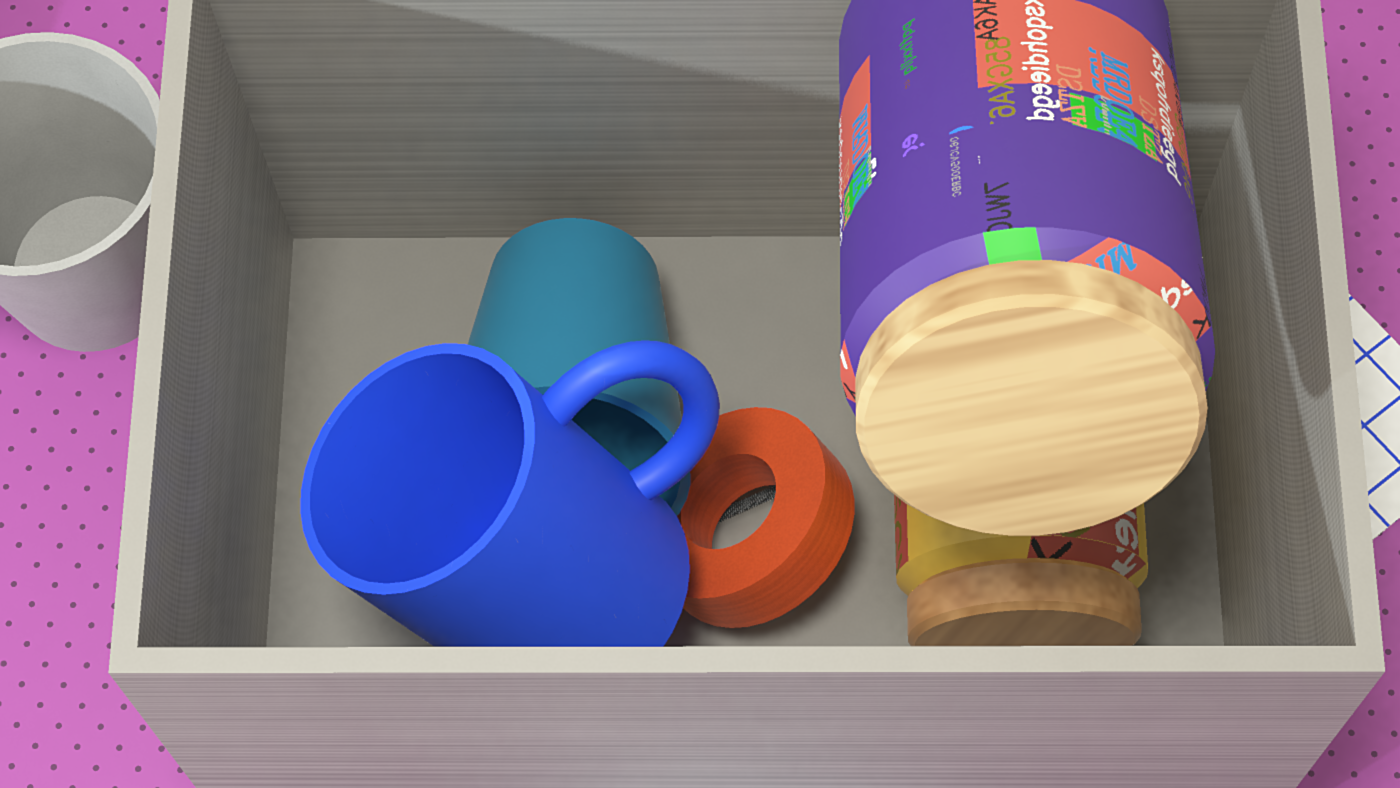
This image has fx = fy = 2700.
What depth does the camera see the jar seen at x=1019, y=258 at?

About 609 mm.

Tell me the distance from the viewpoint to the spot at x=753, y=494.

About 826 mm.

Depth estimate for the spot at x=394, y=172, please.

About 823 mm.

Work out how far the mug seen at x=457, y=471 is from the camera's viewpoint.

About 767 mm.

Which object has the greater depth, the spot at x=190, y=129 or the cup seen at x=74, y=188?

The cup seen at x=74, y=188.

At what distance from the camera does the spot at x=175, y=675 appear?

About 640 mm.

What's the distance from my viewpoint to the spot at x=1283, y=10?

About 719 mm.

